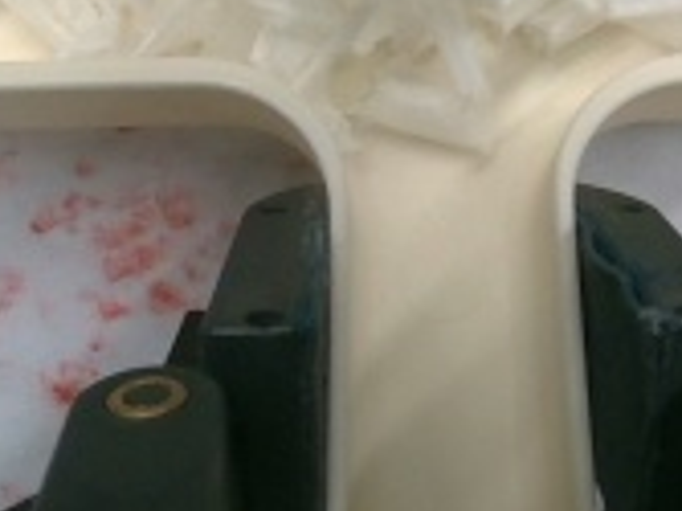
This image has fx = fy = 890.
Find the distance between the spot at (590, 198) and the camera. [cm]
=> 9.8 cm
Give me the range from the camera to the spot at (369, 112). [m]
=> 0.104 m
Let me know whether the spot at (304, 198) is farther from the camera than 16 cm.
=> No
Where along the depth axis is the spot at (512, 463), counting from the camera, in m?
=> 0.099 m
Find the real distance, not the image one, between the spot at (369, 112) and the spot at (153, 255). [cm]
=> 3.4 cm
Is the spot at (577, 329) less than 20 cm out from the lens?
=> Yes
